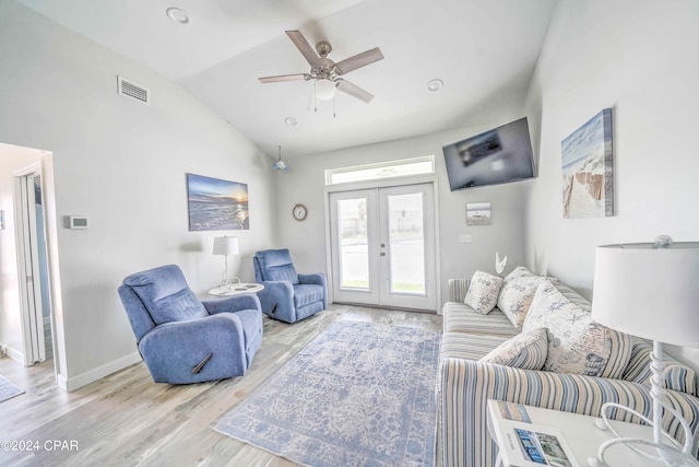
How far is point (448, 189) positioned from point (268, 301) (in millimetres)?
3021

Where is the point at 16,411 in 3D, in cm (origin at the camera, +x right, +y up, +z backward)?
(-250, -134, -188)

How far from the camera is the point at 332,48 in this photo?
2412mm

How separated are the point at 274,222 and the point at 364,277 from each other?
1.96 m

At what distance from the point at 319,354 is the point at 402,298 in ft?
5.85

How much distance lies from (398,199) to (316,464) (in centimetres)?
324

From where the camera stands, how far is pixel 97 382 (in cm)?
226

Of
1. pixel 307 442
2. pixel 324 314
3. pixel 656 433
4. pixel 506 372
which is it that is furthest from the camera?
pixel 324 314

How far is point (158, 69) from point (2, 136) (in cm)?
149

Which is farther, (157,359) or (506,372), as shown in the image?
(157,359)

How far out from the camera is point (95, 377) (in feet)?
7.48

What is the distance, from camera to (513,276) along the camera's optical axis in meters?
2.54

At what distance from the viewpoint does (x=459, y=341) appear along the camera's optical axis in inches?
75.0

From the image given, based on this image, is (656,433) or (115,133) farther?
(115,133)

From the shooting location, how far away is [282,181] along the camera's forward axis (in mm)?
4691

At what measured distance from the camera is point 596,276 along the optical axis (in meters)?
0.79

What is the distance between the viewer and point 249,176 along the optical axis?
162 inches

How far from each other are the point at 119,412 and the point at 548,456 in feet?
8.65

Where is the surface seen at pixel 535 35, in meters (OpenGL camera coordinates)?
(1.68, 1.79, -2.27)

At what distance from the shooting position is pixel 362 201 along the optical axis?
4.15m

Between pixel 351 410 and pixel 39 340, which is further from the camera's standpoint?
pixel 39 340

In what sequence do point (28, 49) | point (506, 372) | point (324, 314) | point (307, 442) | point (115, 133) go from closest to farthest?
1. point (506, 372)
2. point (307, 442)
3. point (28, 49)
4. point (115, 133)
5. point (324, 314)

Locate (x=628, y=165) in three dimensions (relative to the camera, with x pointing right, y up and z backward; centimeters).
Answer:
(143, 35, -129)
